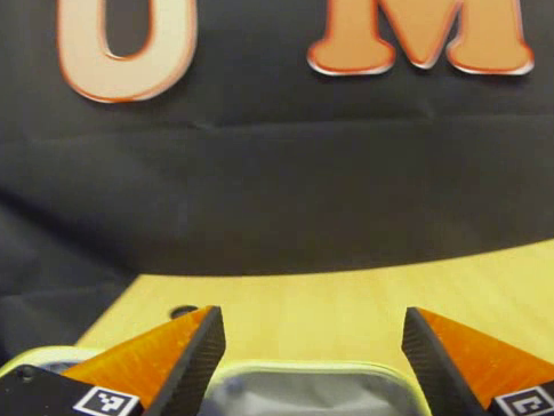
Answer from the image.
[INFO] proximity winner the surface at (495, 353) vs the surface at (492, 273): the surface at (495, 353)
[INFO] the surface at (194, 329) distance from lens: 13.2 cm
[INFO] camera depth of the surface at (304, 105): 53.0 cm
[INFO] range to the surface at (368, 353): 47.3 cm
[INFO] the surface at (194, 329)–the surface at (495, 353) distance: 10.7 cm
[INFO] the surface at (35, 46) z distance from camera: 50.3 cm
